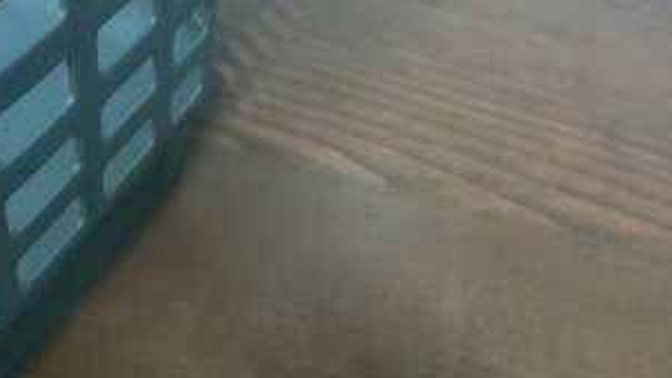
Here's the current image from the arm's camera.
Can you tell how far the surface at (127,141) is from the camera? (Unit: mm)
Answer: approximately 215mm
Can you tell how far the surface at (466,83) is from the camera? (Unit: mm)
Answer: approximately 348mm
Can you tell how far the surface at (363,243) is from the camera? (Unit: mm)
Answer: approximately 272mm
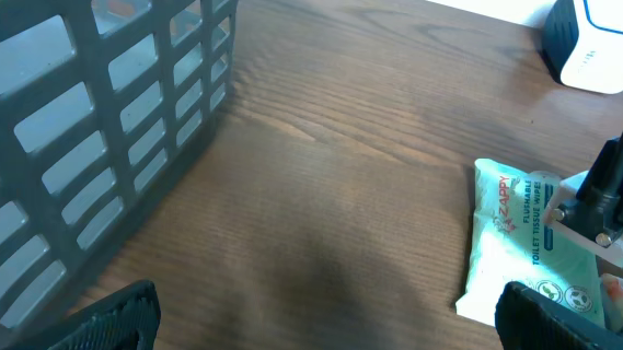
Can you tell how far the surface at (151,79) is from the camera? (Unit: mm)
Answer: approximately 155mm
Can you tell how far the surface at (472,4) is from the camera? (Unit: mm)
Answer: approximately 507mm
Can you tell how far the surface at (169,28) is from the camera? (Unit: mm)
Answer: approximately 150mm
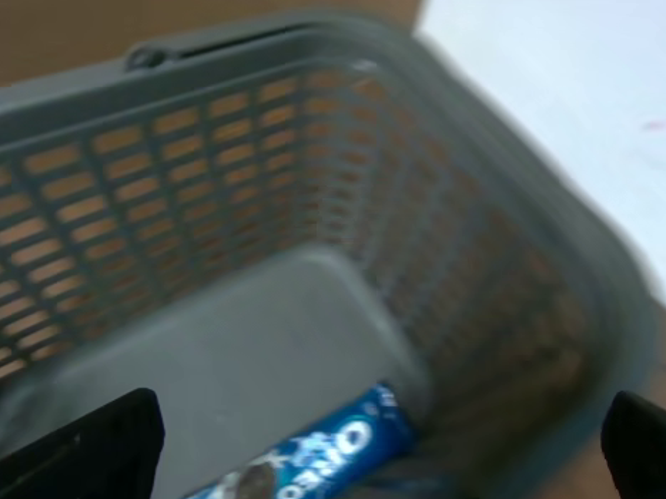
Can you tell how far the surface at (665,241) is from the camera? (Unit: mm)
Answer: approximately 503mm
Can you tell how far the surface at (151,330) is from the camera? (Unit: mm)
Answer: approximately 445mm
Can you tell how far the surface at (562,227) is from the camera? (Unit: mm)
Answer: approximately 252mm
